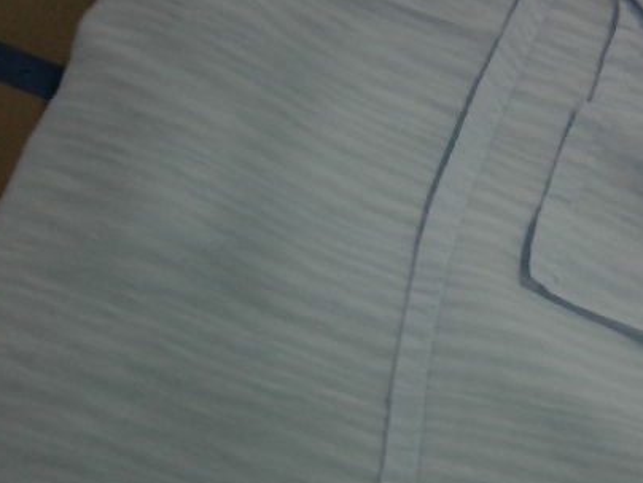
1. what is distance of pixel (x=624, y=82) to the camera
7.9 in from the camera.
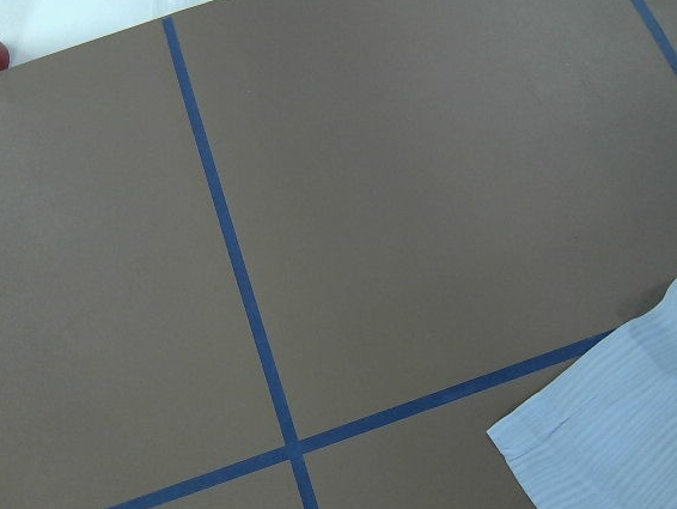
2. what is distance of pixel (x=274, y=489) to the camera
15.6 in from the camera.
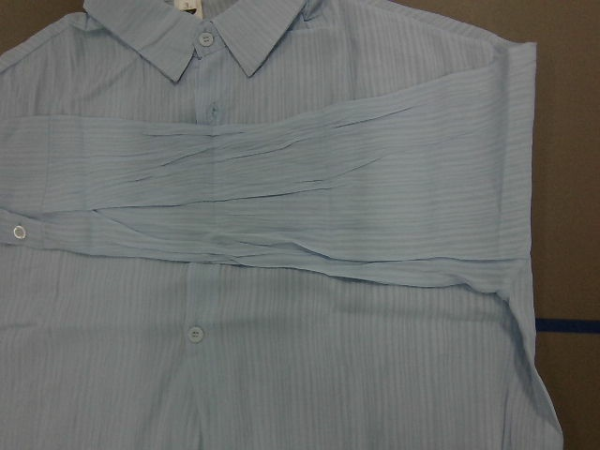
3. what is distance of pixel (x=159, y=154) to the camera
14.7 in from the camera.
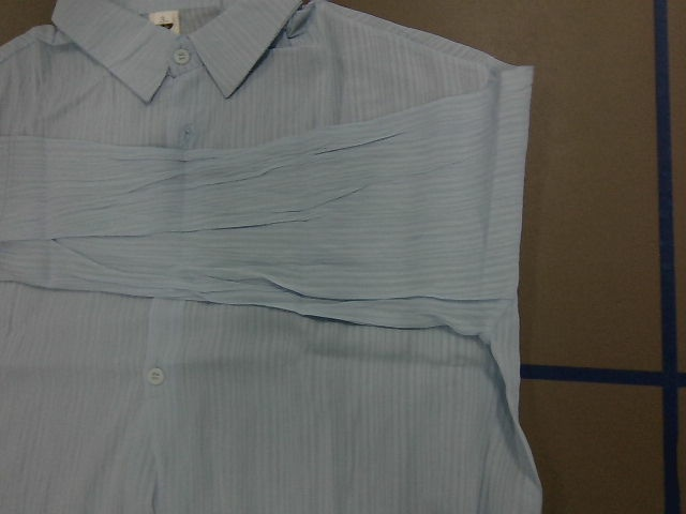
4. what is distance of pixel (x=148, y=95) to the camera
15.9 in from the camera.
